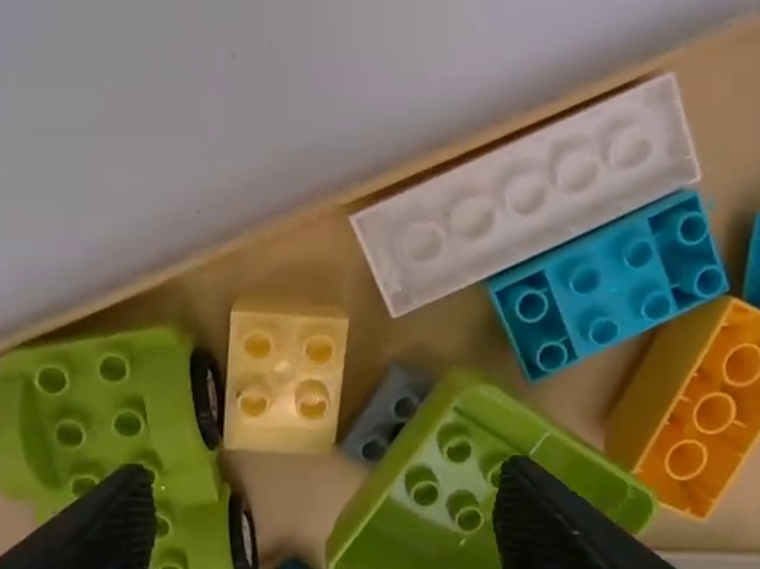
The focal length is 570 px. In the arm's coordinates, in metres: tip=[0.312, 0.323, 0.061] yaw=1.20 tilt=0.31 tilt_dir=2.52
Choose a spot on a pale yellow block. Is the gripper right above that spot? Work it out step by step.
Pale yellow block: pixel (288, 346)
Going straight down, the gripper lands at: (308, 370)
Offset right in the picture ≈ -0.006 m
Offset up in the picture ≈ 0.006 m
Picture right, in the arm's axes = (cos(yaw), sin(yaw)) = (cos(1.20), sin(1.20)) = (0.362, 0.932)
Picture up, in the arm's axes = (-sin(yaw), cos(yaw)) = (-0.932, 0.362)
Move = offset right * picture right + offset up * picture up = -0.006 * (0.362, 0.932) + 0.006 * (-0.932, 0.362) = (-0.008, -0.003) m
Target = tip + move = (0.312, 0.323) + (-0.008, -0.003) = (0.304, 0.320) m
Length of the move = sqrt((-0.008)^2 + (-0.003)^2) = 0.009 m
Lined up (within 0.02 m)? 0.009 < 0.02, so yes
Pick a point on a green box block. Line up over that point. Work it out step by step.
Green box block: pixel (410, 549)
Going straight down, the gripper lands at: (308, 370)
Offset right in the picture ≈ 0.027 m
Offset up in the picture ≈ -0.050 m
Picture right, in the arm's axes = (cos(yaw), sin(yaw)) = (cos(1.20), sin(1.20)) = (0.362, 0.932)
Picture up, in the arm's axes = (-sin(yaw), cos(yaw)) = (-0.932, 0.362)
Move = offset right * picture right + offset up * picture up = 0.027 * (0.362, 0.932) + (-0.050) * (-0.932, 0.362) = (0.056, 0.007) m
Target = tip + move = (0.312, 0.323) + (0.056, 0.007) = (0.368, 0.330) m
Length of the move = sqrt(0.056^2 + 0.007^2) = 0.056 m
Lined up to begin with (within 0.02 m)? 0.056 >= 0.02, so no
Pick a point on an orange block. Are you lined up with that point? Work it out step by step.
Orange block: pixel (696, 404)
Going straight down, the gripper lands at: (308, 370)
Offset right in the picture ≈ 0.114 m
Offset up in the picture ≈ -0.014 m
Picture right, in the arm's axes = (cos(yaw), sin(yaw)) = (cos(1.20), sin(1.20)) = (0.362, 0.932)
Picture up, in the arm's axes = (-sin(yaw), cos(yaw)) = (-0.932, 0.362)
Move = offset right * picture right + offset up * picture up = 0.114 * (0.362, 0.932) + (-0.014) * (-0.932, 0.362) = (0.054, 0.101) m
Target = tip + move = (0.312, 0.323) + (0.054, 0.101) = (0.366, 0.424) m
Length of the move = sqrt(0.054^2 + 0.101^2) = 0.115 m
Lined up (within 0.02 m)? 0.115 >= 0.02, so no
